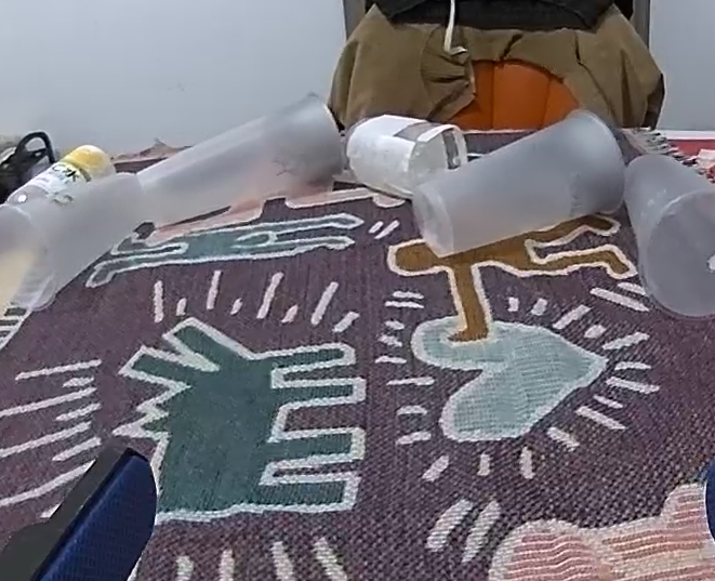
Distance of the long frosted tube cup at column 246, row 167 from camera < 300 millimetres? Write 1 for yes and 0 for no. 0
What distance is the spot at column 182, row 306 from the camera at? No need to be exact. Don't use digits. Four hundred seventy-three millimetres
I'm wondering how far the long frosted tube cup at column 246, row 167 is from the spot at column 618, row 344. No need to be exact. Don't use digits. Three hundred seventy-four millimetres
From where this photo was taken, how far away is the spot at column 453, row 557? No need to be exact. Don't use digits. Two hundred sixty-seven millimetres
Estimate depth: the frosted tumbler at column 515, row 190. No need to be exact. Don't use digits. Four hundred seventy-two millimetres
Range to the spot at column 643, row 367? No need to be exact. Don't use digits. Three hundred fifty-six millimetres
Checking: how far is the spot at column 618, row 344 from my camera right now? No need to be exact. Don't use digits. Three hundred seventy-seven millimetres
How far is the spot at column 184, row 98 from me, looking through this camera? No need to be exact. Don't use digits. One thousand nine hundred forty-four millimetres
